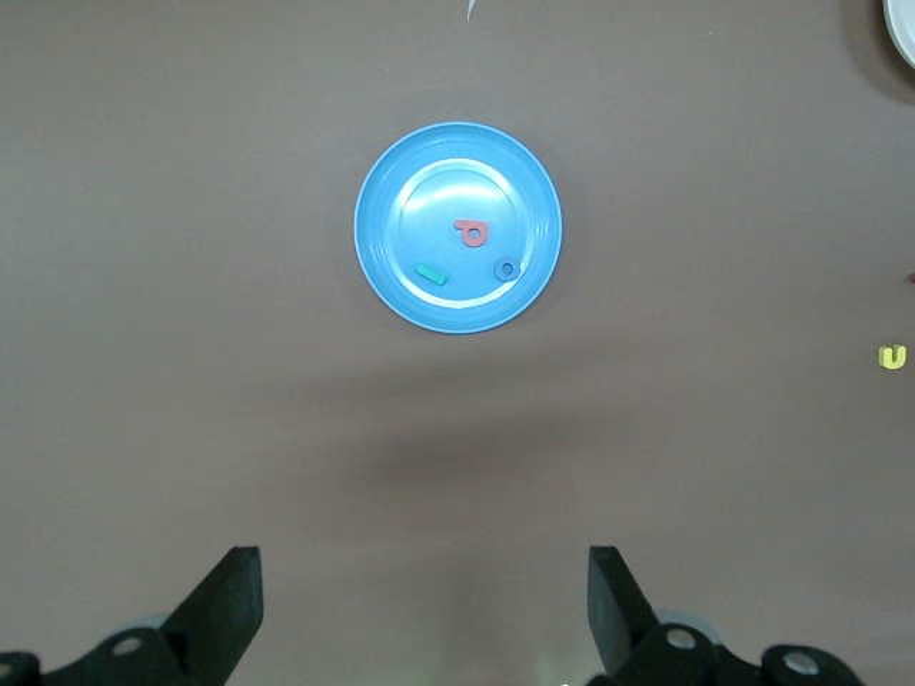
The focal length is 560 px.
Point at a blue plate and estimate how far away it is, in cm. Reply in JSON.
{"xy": [459, 215], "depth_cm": 54.1}
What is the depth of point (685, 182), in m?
0.55
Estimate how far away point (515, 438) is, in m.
0.59
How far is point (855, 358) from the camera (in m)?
0.58
